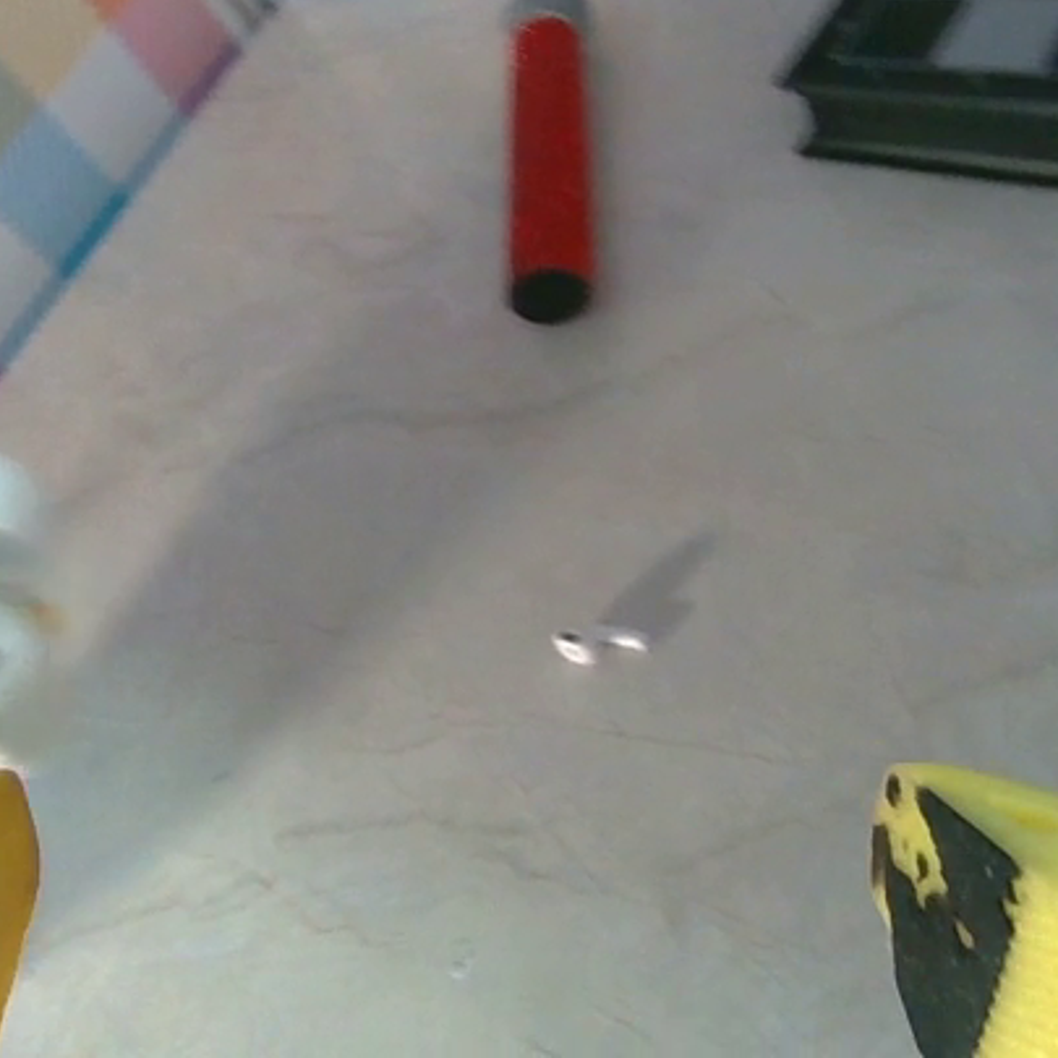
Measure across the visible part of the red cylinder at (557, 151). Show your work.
Actual span: about 3.9 cm
Edge pixels: (510, 151), (591, 151)
Span in pixels = 591 - 510 = 81 px
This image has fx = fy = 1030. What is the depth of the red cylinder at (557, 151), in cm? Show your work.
Depth = focal length * actual span / span in pixels = 1030 * 3.9 / 81 = 49.6 cm
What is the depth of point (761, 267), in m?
0.44
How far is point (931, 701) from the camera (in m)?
0.31
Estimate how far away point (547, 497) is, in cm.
42.5
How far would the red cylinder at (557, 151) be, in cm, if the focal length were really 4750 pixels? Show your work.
Depth = focal length * actual span / span in pixels = 4750 * 3.9 / 81 = 228.7 cm
